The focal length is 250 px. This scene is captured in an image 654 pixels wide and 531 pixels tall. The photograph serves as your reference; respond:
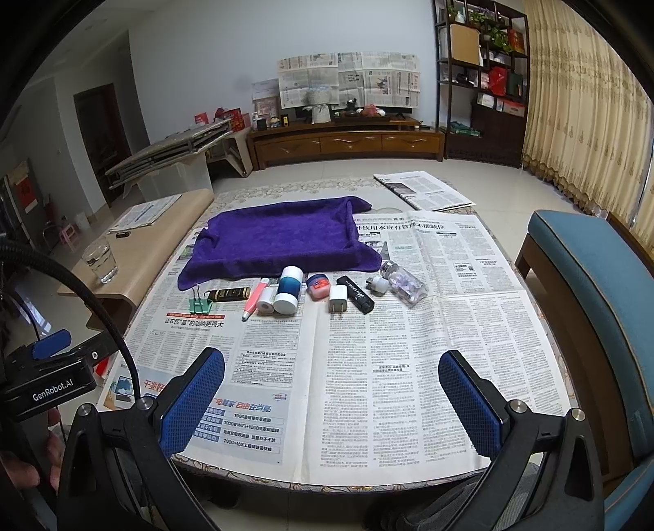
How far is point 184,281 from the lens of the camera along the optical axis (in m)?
0.451

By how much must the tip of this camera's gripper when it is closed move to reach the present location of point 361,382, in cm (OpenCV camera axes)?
(3.6, 9.3, 16.6)

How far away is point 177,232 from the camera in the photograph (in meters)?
0.582

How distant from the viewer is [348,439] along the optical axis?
0.243 m

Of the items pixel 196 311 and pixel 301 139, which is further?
pixel 301 139

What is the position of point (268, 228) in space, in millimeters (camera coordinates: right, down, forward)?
(-147, -119, 568)

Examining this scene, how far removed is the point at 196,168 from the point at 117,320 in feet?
4.453

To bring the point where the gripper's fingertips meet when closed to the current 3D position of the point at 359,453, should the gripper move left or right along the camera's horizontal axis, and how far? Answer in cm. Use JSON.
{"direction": "right", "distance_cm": 3.0}

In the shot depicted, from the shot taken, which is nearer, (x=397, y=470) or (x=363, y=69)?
(x=397, y=470)

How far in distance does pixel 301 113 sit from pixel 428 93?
4.316 feet

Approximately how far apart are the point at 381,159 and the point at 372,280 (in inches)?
81.09

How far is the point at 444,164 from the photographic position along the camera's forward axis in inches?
79.48

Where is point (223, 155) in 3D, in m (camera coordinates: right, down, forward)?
(-1.011, -1.150, 1.989)

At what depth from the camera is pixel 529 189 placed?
5.501 ft

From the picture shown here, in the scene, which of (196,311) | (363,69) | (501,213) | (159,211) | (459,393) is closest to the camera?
(459,393)

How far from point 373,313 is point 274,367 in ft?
0.542

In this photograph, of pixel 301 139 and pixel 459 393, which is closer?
pixel 459 393

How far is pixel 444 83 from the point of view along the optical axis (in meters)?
1.743

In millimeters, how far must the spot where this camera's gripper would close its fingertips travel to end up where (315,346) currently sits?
219

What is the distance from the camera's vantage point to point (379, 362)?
314mm

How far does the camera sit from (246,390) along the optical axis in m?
0.296

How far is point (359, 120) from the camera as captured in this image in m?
1.881

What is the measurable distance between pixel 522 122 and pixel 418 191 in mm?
2484

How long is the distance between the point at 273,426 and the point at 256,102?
2774 mm

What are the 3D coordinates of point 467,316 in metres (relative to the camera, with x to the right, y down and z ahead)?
(0.209, 0.058, 0.347)

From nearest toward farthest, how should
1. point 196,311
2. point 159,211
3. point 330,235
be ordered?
point 196,311, point 330,235, point 159,211

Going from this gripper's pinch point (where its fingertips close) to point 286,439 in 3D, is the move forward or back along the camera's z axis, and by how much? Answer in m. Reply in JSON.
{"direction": "forward", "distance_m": 0.118}
